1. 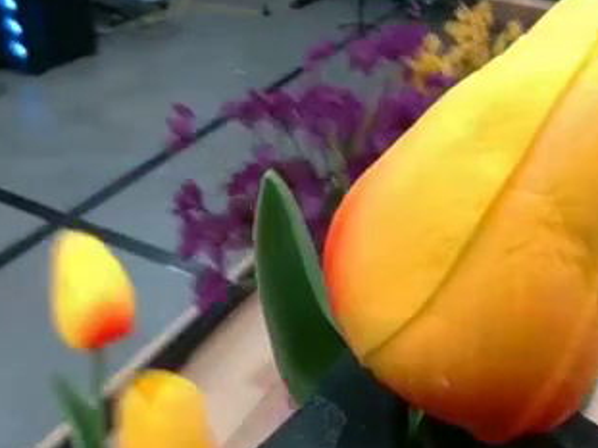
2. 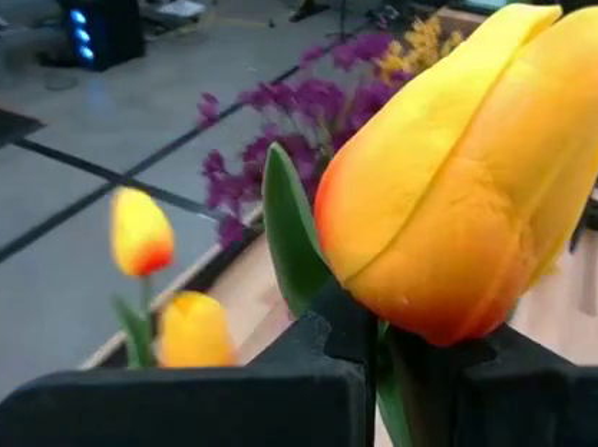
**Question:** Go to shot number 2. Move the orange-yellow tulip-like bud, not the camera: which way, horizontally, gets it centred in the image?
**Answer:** right

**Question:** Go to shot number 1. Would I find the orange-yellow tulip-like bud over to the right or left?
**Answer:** left

